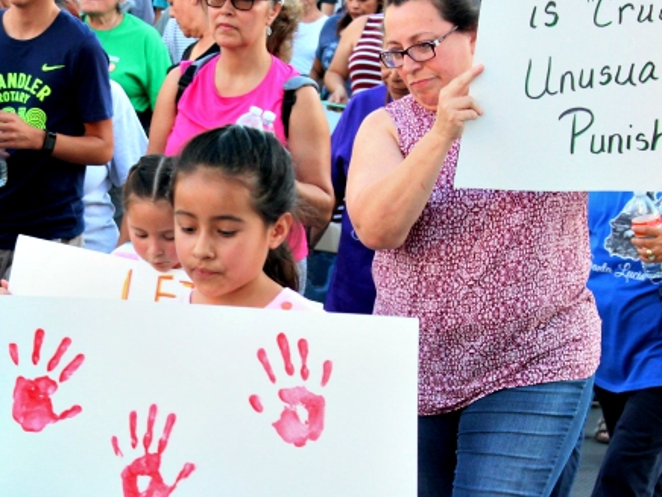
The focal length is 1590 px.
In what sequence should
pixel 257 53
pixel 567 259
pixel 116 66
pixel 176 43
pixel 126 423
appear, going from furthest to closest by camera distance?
pixel 176 43
pixel 116 66
pixel 257 53
pixel 567 259
pixel 126 423

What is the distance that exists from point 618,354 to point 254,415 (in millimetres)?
1919

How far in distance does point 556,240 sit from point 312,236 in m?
1.62

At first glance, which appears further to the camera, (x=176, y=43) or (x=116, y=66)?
(x=176, y=43)

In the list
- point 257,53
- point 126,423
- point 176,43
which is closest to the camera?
point 126,423

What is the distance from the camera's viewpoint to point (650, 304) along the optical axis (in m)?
4.58

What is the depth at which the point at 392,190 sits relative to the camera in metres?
3.47

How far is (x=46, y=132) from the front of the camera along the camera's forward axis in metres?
5.14

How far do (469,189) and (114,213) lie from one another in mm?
2798

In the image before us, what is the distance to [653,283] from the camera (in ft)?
15.2

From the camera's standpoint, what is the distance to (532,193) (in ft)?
11.9

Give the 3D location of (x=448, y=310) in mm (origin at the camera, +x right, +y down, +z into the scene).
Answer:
(264, 141, 3629)

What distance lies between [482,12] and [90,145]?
207cm

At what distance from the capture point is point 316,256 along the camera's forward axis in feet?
21.6

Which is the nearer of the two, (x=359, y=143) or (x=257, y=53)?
(x=359, y=143)

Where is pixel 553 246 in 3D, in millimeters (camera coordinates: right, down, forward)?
(499, -3, 3649)

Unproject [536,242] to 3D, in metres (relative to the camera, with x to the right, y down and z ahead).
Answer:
(0.46, -0.01, 3.63)

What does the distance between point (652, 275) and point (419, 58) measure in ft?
4.49

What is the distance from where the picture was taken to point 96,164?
5.38 meters

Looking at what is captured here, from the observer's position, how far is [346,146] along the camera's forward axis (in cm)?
507

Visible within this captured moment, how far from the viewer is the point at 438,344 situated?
3.68m

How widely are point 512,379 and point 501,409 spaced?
7cm
